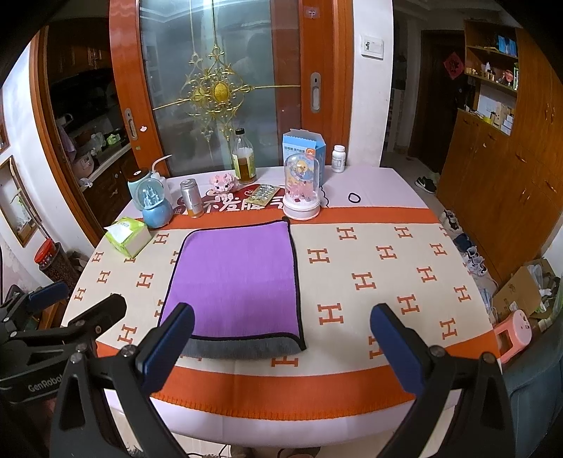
The z-distance from the camera to the surface at (386,153) is 110.8 inches.
The camera is separated from the surface at (157,166) by 32.1 inches.
The vector from the surface at (386,153) to the surface at (404,122) has a length of 24.0 inches.
Seen from the camera, the surface at (345,99) lies at a depth of 25.3 inches.
